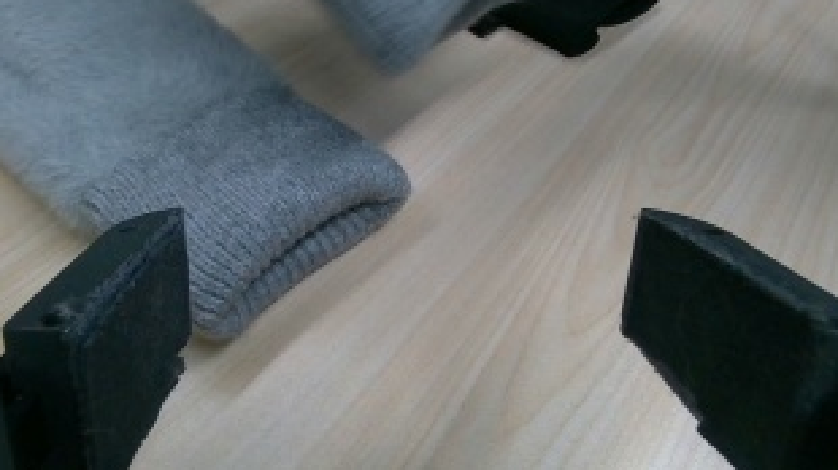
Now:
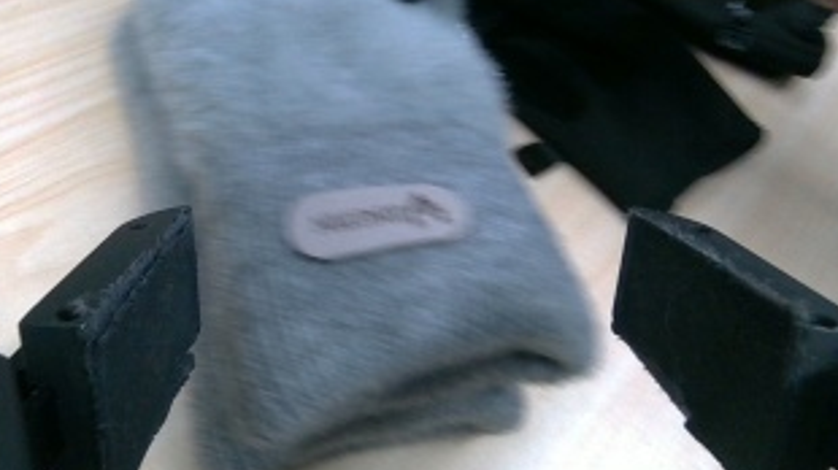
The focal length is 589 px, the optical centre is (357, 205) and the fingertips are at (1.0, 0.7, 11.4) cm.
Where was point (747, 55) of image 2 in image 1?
out of view
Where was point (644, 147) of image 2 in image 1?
[564, 1]
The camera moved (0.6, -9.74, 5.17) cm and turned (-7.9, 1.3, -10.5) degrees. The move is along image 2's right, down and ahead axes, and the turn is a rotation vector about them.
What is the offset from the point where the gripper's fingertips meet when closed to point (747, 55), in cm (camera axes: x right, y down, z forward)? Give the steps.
Same point in image 1: out of view, so can't triangulate
Depth ~ 27.5 cm
Right of the camera ~ 18.4 cm
Down from the camera ~ -7.1 cm
From the fingertips = (right, down, depth) - fingertips = (18.4, -7.1, 27.5) - (1.0, 0.7, 11.4) = (17.4, -7.8, 16.1) cm
Between the fingers? no
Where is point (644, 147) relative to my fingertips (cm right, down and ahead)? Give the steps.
Same point in image 1: (564, 1)
Lens distortion: small
Corrected for the turn = (564, 1) rotated by (7.9, -1.3, 10.5) degrees = (603, -49)
Shift in y = -49 - 147 = -196 px
Pixels from centre = -49 - 205 = -254 px
Depth = (focal length * move down - pixels from centre * move ahead) / shift = (589 * (-9.74) - (-254) * 5.17) / (-196) = (-5736.86 - (-1313.18)) / (-196) = -4423.68 / (-196) = 22.6 cm
Right of the camera = (x - centre x) * depth / focal length = (644 - 357) * 22.6 / 589 = 11.0 cm
Down from the camera = (y - centre y) * depth / focal length = (147 - 205) * 22.6 / 589 = -2.2 cm
From the fingertips = (right, down, depth) - fingertips = (11.0, -2.2, 22.6) - (1.0, 0.7, 11.4) = (10.0, -2.9, 11.2) cm
Between the fingers? no
